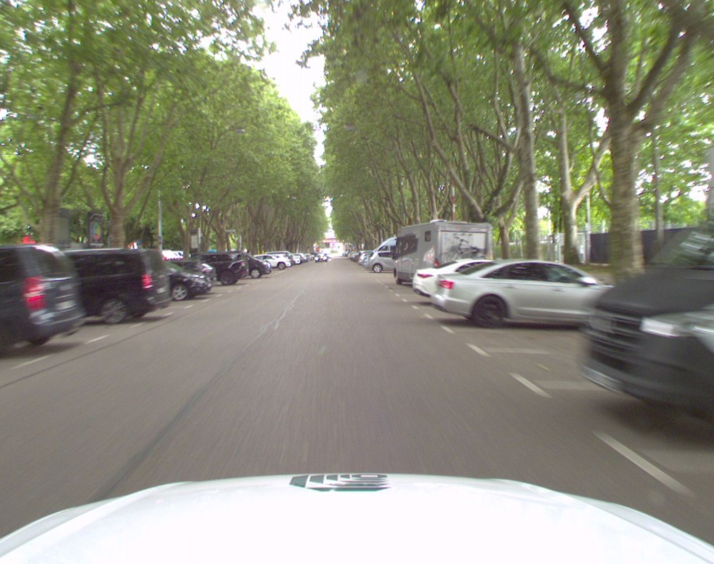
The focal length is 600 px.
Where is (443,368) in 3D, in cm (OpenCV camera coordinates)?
(111, 112, 799)

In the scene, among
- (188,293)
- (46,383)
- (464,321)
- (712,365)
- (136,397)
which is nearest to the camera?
(712,365)

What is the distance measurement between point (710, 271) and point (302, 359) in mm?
5250

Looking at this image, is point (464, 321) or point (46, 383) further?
point (464, 321)

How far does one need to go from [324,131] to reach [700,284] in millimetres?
47960

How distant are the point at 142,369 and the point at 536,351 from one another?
19.2ft

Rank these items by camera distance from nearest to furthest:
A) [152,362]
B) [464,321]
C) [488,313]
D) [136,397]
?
[136,397], [152,362], [488,313], [464,321]

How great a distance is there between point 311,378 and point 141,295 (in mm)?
8824

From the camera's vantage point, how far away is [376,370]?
7.80m

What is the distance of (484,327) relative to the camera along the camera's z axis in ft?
40.8

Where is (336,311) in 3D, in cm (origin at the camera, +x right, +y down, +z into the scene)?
(-58, 76, 1566)

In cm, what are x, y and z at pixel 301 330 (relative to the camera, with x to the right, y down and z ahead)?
(-115, 95, 1198)

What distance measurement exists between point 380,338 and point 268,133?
3367 centimetres

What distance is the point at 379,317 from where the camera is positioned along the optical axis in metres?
14.1

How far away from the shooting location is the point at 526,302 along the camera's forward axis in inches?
493

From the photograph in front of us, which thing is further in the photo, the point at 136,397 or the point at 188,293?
the point at 188,293

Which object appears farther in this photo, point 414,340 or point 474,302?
point 474,302

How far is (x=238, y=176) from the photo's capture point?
47857 millimetres

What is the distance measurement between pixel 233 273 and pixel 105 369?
24.2 meters

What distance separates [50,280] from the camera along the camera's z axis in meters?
10.2

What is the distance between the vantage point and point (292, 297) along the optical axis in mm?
21403

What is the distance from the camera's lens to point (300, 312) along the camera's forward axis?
51.4 feet

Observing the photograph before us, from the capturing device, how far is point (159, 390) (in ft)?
22.6
